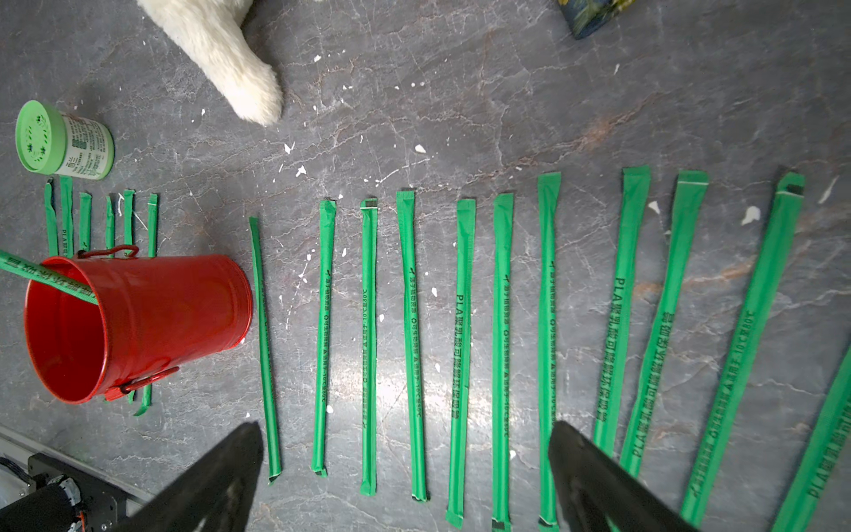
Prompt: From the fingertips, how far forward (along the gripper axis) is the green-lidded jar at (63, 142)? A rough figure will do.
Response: ~10 inches

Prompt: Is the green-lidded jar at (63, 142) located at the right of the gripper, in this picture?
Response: no

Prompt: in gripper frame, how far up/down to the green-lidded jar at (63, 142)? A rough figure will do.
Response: up: 2 inches

